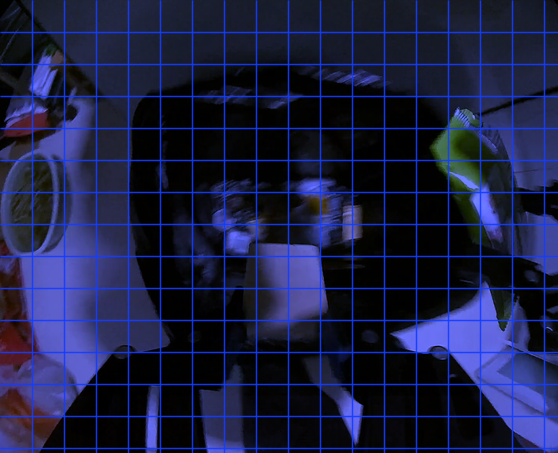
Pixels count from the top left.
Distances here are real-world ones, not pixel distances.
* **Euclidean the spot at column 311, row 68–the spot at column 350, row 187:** 432 millimeters
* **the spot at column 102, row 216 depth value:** 484 millimeters
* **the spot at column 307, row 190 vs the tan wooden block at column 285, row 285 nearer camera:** the tan wooden block at column 285, row 285
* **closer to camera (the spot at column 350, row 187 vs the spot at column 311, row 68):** the spot at column 311, row 68
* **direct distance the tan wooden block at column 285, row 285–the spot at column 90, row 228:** 620 millimeters
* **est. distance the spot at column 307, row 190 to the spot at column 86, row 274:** 621 millimeters
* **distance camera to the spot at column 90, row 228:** 477 millimeters
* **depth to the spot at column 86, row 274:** 474 millimeters
